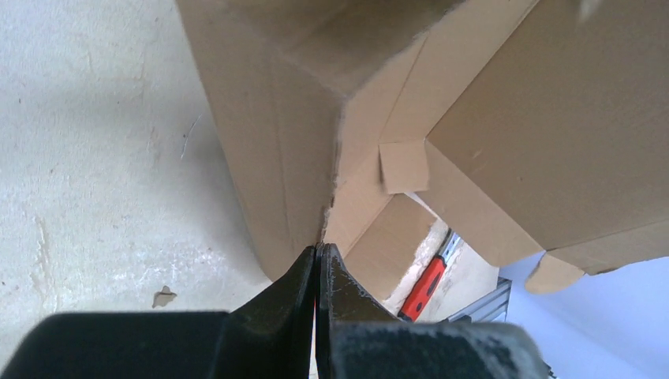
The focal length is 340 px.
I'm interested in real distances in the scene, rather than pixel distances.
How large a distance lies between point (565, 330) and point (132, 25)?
837 mm

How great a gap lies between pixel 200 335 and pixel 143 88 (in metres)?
0.23

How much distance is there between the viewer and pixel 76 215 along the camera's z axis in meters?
0.20

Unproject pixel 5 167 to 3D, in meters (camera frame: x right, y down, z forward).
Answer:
(-0.176, -0.013, 0.177)

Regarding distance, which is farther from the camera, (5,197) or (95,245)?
(95,245)

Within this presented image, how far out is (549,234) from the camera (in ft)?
1.00

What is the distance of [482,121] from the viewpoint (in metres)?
0.27

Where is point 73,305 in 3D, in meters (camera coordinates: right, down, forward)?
(-0.165, 0.070, 0.207)

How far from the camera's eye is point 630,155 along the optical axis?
22.5 cm

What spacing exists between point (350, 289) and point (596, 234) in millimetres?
281

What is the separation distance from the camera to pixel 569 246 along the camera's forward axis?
301 mm

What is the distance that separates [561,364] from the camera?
2.236 ft

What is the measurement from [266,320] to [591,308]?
783mm

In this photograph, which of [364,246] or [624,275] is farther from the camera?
[624,275]

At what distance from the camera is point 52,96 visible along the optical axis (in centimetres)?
18.5

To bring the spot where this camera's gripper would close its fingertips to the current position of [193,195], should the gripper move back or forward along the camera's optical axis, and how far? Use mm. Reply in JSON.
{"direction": "forward", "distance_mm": 99}

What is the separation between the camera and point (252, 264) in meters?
0.29

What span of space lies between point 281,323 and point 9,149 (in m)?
0.20

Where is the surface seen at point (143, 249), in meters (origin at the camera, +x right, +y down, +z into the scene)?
(-0.134, 0.039, 0.230)

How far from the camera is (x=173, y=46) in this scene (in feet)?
0.73

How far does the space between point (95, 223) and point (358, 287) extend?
0.636 ft

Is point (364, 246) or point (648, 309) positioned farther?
point (648, 309)

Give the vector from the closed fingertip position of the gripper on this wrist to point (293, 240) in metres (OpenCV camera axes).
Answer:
(-0.018, 0.002, 0.040)

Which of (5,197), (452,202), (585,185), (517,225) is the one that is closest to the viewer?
(5,197)

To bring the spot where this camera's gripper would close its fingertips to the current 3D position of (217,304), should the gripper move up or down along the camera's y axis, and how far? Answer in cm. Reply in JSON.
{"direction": "down", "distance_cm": 6.7}

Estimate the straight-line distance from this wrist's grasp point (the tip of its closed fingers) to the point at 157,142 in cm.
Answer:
14.9

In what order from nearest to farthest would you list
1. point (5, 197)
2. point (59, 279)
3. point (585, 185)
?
1. point (5, 197)
2. point (59, 279)
3. point (585, 185)
